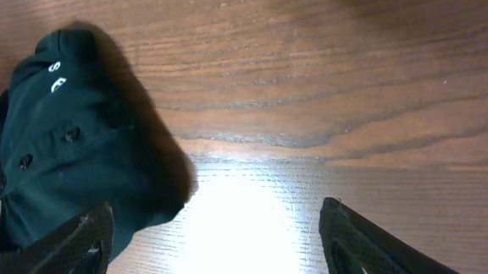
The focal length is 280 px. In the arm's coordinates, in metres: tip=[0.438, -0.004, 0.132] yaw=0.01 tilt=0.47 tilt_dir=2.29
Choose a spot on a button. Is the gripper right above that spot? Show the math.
Button: at (25, 161)
Going straight down, the gripper lands at: (269, 150)
Error right in the picture ≈ -0.201 m
Error up in the picture ≈ -0.013 m
Picture right, in the arm's axes = (cos(yaw), sin(yaw)) = (cos(0.01), sin(0.01)) = (1.000, 0.010)
Picture up, in the arm's axes = (-sin(yaw), cos(yaw)) = (-0.010, 1.000)
Move = error right · picture right + error up · picture up = -0.201 · (1.000, 0.010) + (-0.013) · (-0.010, 1.000) = (-0.201, -0.015) m
New position = tip + move = (0.438, -0.004) + (-0.201, -0.015) = (0.237, -0.019) m
Length of the move = √((-0.201)² + (-0.015)²) = 0.202 m
Lined up (within 0.02 m)? 0.202 ≥ 0.02, so no
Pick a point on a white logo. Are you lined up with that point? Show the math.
White logo: at (59, 82)
Going straight down, the gripper lands at: (269, 150)
Error right in the picture ≈ -0.174 m
Error up in the picture ≈ 0.056 m
Picture right, in the arm's axes = (cos(yaw), sin(yaw)) = (cos(0.01), sin(0.01)) = (1.000, 0.010)
Picture up, in the arm's axes = (-sin(yaw), cos(yaw)) = (-0.010, 1.000)
Move = error right · picture right + error up · picture up = -0.174 · (1.000, 0.010) + 0.056 · (-0.010, 1.000) = (-0.175, 0.054) m
New position = tip + move = (0.438, -0.004) + (-0.175, 0.054) = (0.263, 0.050) m
Length of the move = √((-0.175)² + 0.054²) = 0.183 m
Lined up (within 0.02 m)? 0.183 ≥ 0.02, so no
